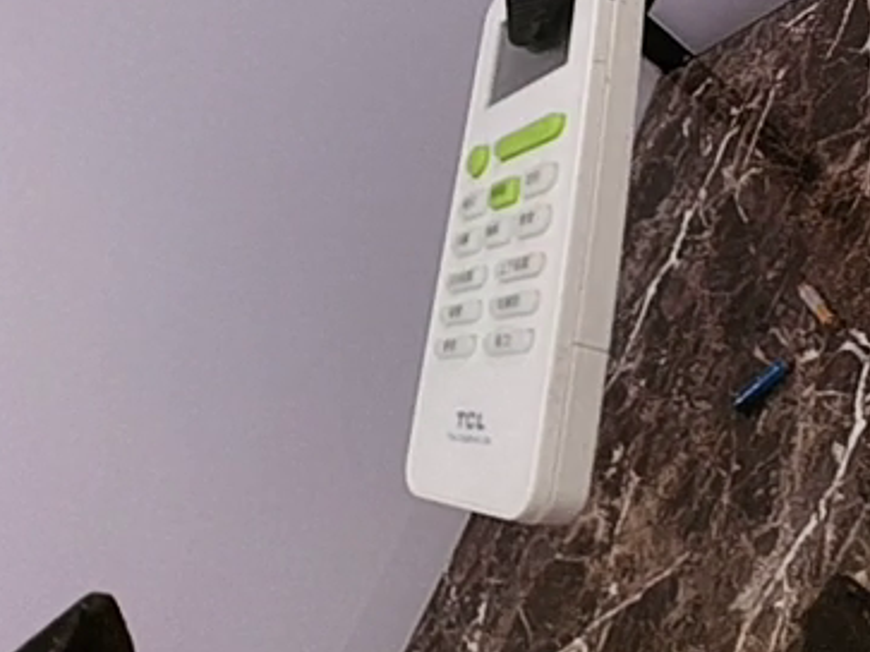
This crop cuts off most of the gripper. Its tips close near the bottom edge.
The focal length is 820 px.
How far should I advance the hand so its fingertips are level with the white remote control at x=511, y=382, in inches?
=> The white remote control at x=511, y=382 is 2.9 in ahead.
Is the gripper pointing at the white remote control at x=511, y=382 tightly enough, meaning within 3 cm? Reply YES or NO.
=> YES
